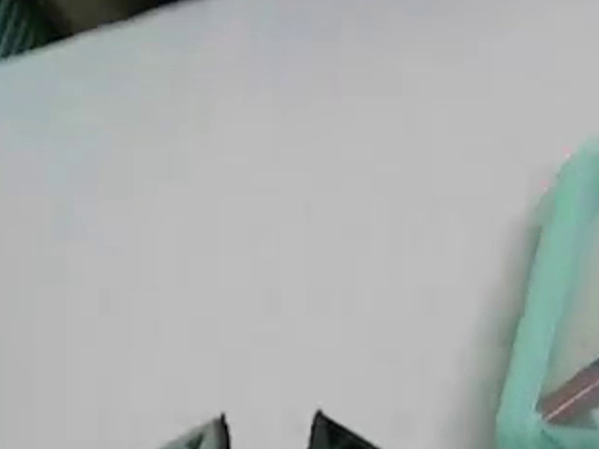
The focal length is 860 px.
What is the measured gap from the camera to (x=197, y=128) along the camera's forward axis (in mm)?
409

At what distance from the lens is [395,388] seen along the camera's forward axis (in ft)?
0.91

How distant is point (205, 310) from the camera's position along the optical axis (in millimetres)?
333

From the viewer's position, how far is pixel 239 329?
0.32 meters

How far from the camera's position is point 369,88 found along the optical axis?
0.38 meters

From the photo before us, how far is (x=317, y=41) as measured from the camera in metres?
0.42

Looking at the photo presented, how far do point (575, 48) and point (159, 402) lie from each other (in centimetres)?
21.1

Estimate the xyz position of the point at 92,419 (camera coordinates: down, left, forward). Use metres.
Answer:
(0.073, 0.078, 0.318)

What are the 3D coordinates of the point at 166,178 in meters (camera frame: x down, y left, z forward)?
(-0.021, 0.061, 0.394)

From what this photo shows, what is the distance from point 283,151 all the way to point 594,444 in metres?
0.19

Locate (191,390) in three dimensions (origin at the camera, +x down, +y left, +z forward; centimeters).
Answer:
(6.0, 3.9, 30.9)

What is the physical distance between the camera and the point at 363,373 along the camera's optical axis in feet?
0.94

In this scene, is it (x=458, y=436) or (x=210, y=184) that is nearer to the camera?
(x=458, y=436)

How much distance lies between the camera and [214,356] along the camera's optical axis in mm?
316

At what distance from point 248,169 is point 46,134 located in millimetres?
140

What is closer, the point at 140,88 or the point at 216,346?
the point at 216,346

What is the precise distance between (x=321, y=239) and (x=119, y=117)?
16.0 centimetres

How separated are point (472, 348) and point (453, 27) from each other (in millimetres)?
165

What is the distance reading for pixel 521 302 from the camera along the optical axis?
28.1cm

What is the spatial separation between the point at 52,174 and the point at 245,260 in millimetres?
142
